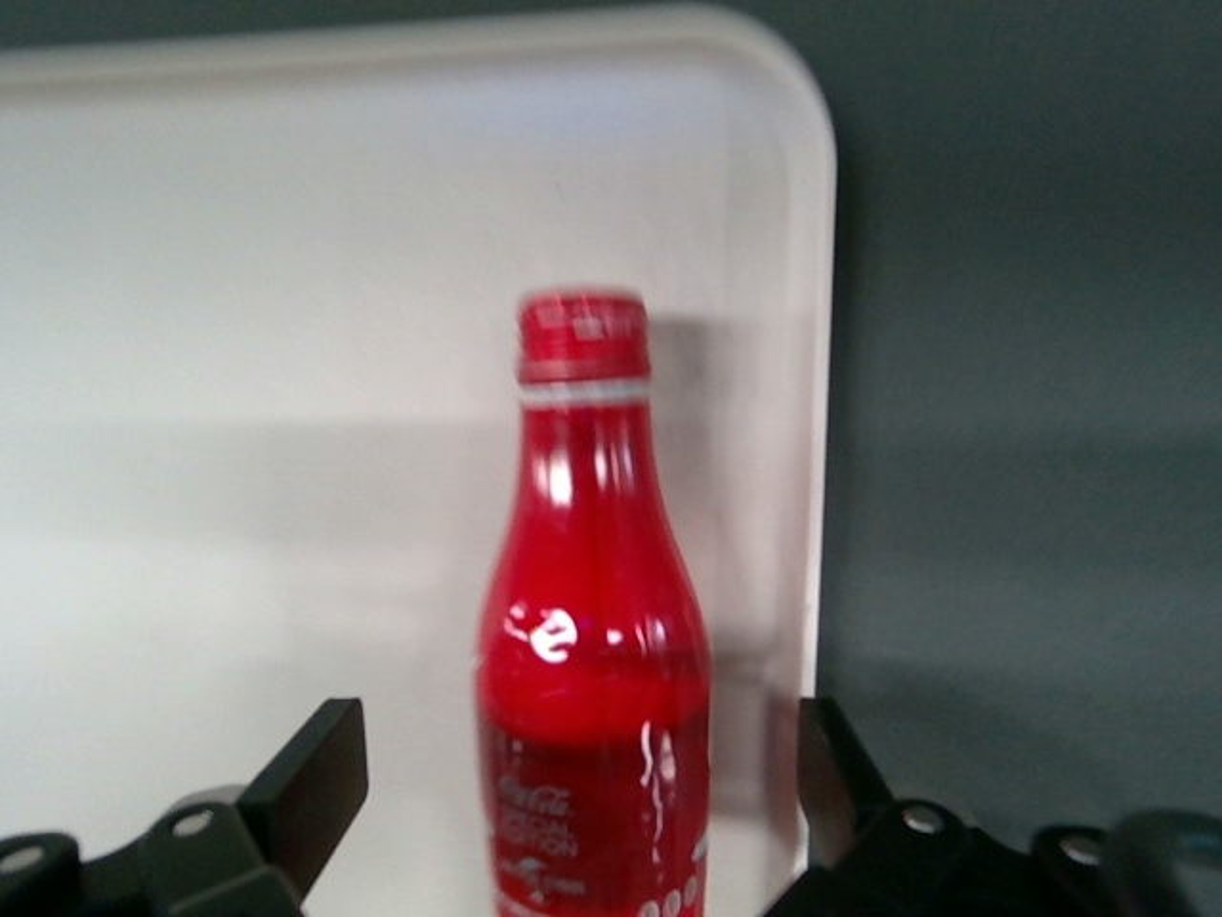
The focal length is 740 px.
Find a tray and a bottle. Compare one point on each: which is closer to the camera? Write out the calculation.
Tray: at (289, 287), depth ≈ 21.2 cm
Bottle: at (594, 633), depth ≈ 15.7 cm
Depths: 15.7 < 21.2
Closer to the camera: bottle
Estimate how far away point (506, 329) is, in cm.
20.2
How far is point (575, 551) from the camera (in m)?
0.161
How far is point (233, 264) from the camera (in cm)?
21.4
